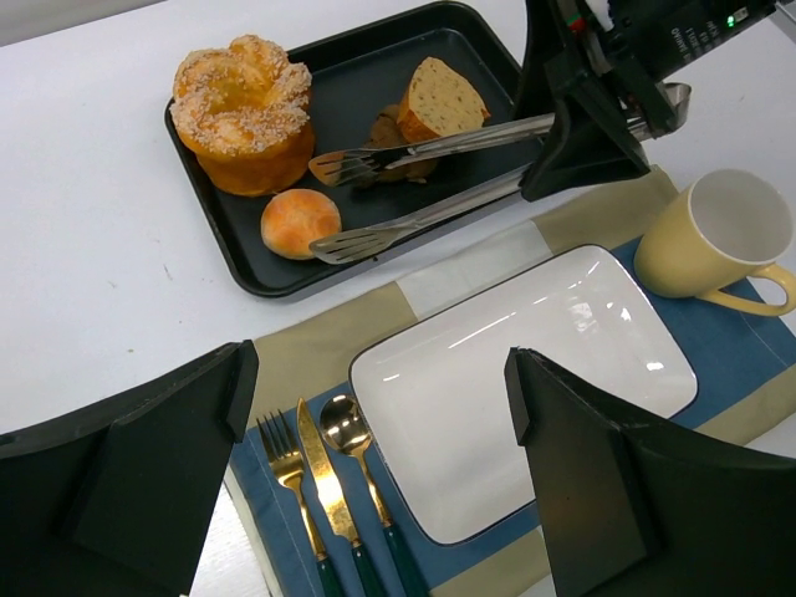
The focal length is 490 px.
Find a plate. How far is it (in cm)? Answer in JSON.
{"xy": [429, 384], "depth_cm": 38.2}
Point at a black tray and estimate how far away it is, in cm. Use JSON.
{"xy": [363, 67], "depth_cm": 51.3}
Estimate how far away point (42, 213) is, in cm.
43.5
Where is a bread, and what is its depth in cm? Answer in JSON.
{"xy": [300, 217], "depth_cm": 40.2}
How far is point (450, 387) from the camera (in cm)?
38.3
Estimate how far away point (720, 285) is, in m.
0.379
